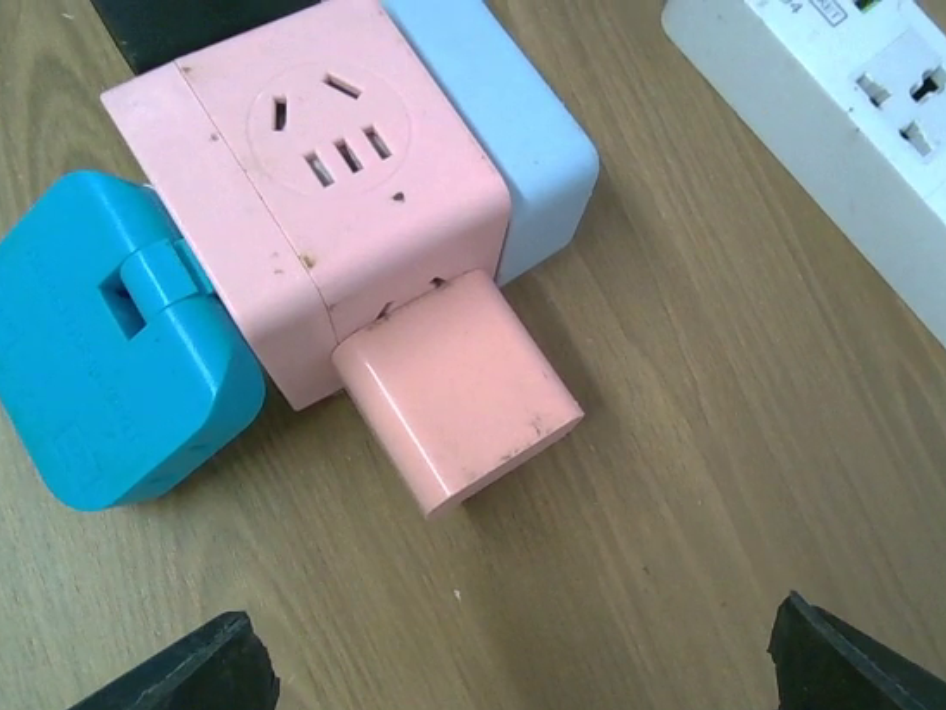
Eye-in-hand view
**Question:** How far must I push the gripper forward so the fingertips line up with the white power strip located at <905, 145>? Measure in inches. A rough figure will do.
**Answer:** The white power strip located at <905, 145> is 5in ahead.

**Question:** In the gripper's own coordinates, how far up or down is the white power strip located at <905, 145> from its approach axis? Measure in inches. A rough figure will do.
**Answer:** In the gripper's own frame, the vertical correction needed to align with the white power strip located at <905, 145> is 2in up.

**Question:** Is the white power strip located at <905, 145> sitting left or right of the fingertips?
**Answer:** That's right.

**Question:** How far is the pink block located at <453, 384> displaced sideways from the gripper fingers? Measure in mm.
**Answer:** 15mm to the left.

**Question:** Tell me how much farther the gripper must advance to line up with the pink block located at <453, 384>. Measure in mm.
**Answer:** Approx. 62mm.

